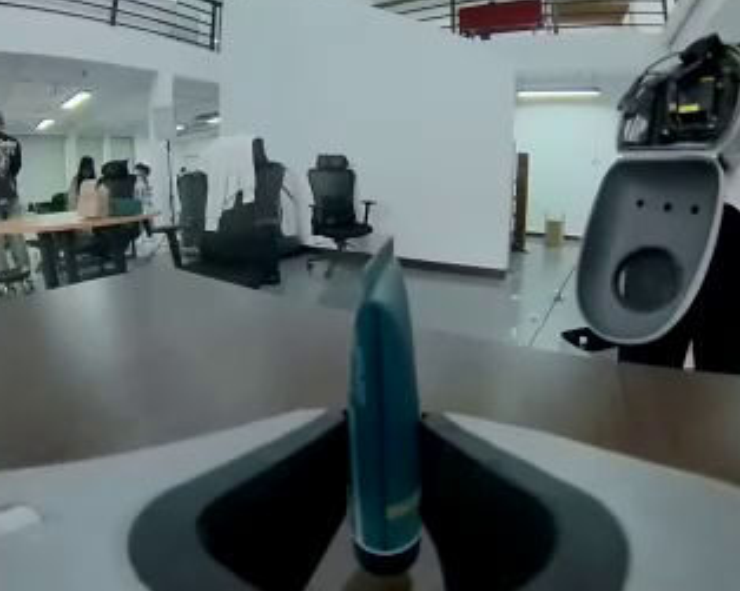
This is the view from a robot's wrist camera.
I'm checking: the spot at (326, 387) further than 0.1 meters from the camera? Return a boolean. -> true
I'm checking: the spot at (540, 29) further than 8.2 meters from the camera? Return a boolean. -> false
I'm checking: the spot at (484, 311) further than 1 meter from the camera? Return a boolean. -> true
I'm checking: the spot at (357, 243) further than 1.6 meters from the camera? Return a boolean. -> true
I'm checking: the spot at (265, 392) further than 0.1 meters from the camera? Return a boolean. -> true
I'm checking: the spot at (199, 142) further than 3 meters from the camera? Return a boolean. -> true
